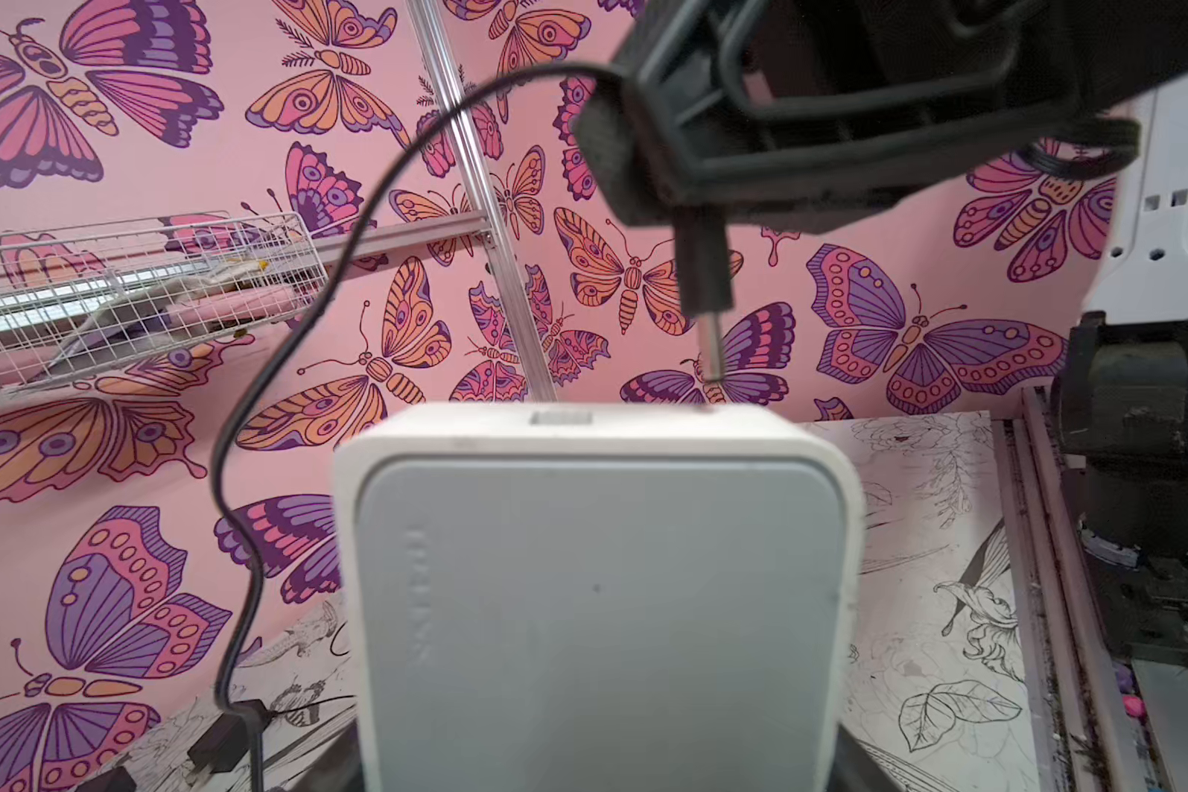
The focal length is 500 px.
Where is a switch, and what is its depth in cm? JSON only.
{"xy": [601, 620], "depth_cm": 6.9}
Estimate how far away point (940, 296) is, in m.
0.600
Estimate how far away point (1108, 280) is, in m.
0.300
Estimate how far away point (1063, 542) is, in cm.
36.8
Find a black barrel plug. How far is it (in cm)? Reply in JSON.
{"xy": [704, 279], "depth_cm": 7.4}
